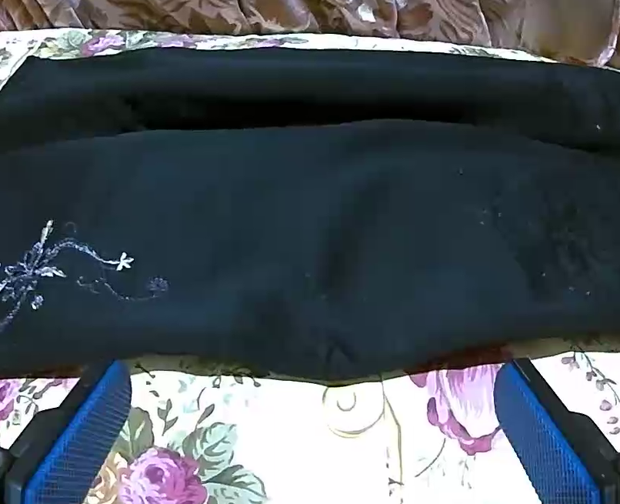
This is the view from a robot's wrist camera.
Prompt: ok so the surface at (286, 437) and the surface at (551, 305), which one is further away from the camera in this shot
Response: The surface at (551, 305).

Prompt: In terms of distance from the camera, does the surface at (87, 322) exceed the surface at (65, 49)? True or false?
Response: False.

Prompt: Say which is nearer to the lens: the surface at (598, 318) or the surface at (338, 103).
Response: The surface at (598, 318).

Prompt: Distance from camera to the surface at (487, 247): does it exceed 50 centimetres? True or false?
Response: False.

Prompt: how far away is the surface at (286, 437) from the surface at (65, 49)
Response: 52.6 centimetres.

